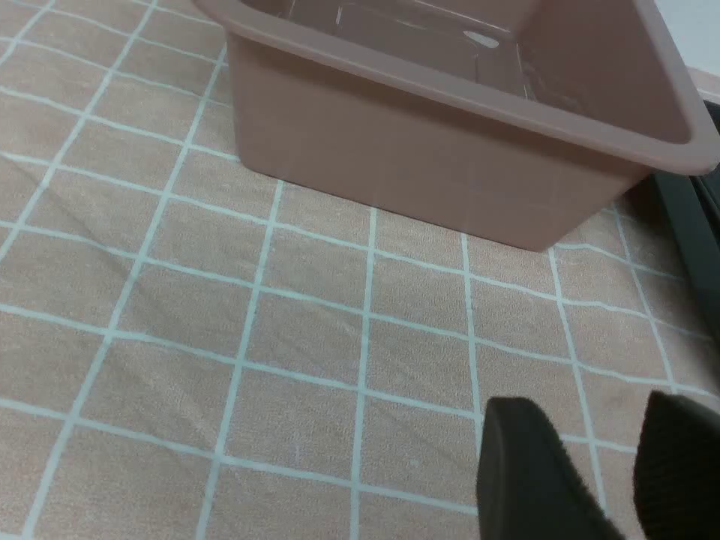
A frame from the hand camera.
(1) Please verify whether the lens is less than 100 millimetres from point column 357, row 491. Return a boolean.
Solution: false
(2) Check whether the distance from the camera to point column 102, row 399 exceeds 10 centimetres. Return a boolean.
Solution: true
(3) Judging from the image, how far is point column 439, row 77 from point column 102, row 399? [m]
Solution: 0.167 metres
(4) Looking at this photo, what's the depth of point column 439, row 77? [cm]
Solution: 25.8 centimetres
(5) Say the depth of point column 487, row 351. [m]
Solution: 0.293 metres
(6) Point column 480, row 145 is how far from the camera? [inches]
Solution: 11.2 inches
